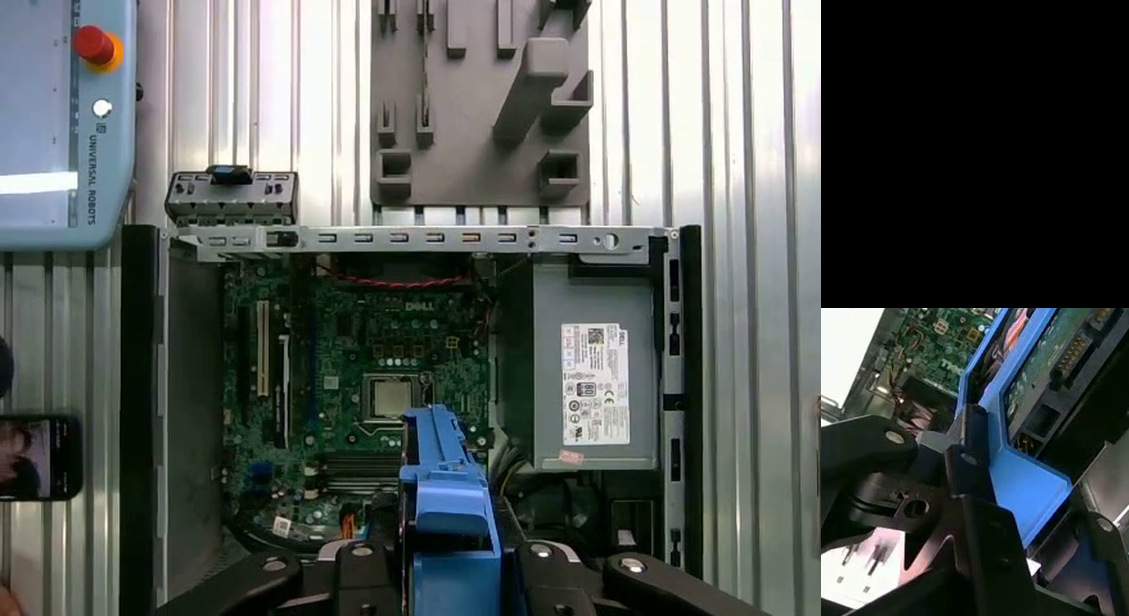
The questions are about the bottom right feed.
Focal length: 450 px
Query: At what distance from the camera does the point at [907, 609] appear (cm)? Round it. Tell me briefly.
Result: The camera is separated from the point at [907, 609] by 7cm.
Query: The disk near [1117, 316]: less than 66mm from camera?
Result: No
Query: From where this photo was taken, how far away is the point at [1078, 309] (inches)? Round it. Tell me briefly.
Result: Looking through the camera, the point at [1078, 309] is about 5in away.
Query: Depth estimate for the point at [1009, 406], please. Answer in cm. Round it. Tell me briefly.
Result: From the viewpoint of this photo, the point at [1009, 406] is 15cm away.
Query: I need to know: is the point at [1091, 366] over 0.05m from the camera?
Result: Yes
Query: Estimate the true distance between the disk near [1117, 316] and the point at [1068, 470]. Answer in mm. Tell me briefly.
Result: The disk near [1117, 316] and the point at [1068, 470] are 46mm apart.
